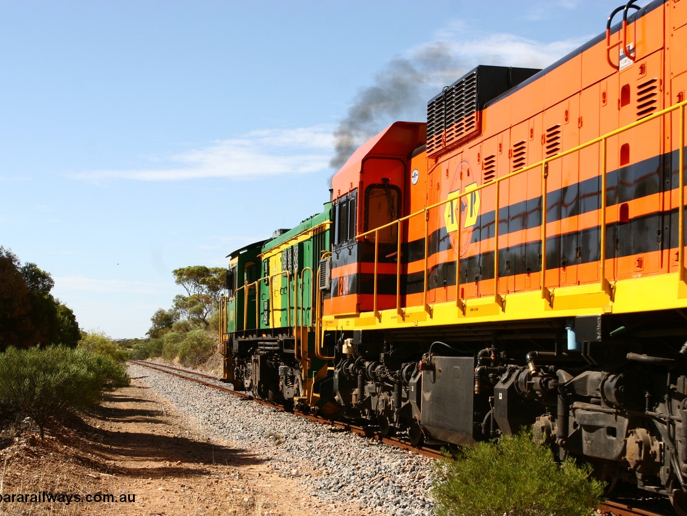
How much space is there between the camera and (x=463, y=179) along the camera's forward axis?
30.5 feet

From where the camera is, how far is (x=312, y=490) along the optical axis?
849 cm

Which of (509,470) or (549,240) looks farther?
(549,240)

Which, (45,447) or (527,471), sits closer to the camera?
(527,471)

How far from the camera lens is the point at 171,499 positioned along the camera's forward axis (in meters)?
7.56

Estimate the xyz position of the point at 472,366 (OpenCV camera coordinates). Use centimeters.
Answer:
(135, 113, 787)

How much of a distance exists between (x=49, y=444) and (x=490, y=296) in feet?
20.5

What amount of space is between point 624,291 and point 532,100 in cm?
325

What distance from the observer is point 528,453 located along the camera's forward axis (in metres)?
5.56

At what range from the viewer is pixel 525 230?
7.80 metres

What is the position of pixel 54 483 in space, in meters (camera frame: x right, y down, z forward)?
(-2.90, 2.26, 7.57)

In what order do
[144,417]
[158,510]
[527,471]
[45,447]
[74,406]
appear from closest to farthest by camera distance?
[527,471] → [158,510] → [45,447] → [74,406] → [144,417]

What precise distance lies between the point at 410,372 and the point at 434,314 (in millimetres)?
1623

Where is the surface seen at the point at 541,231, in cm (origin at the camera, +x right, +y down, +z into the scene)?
(196, -26, 749)

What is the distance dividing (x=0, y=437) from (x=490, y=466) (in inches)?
283

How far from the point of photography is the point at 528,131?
8.06m

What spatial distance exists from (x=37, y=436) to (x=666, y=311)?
865cm

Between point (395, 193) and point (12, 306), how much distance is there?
930 cm

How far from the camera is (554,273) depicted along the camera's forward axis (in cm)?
714

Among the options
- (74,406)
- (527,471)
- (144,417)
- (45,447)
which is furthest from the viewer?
(144,417)

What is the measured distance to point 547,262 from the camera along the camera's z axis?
7.29 metres

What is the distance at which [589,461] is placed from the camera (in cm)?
659

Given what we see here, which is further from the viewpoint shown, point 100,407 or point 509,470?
point 100,407
